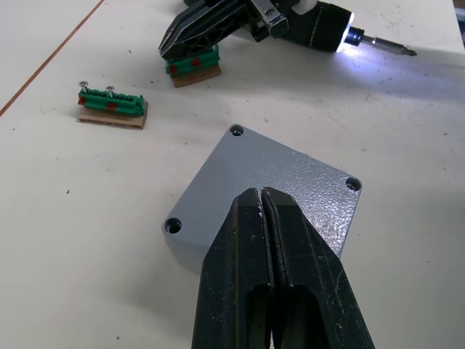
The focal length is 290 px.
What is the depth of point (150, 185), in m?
0.201
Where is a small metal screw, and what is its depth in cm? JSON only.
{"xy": [83, 83], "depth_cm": 21.4}
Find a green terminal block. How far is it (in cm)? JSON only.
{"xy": [176, 68], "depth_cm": 24.2}
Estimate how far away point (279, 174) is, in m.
0.145
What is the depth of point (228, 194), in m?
0.137
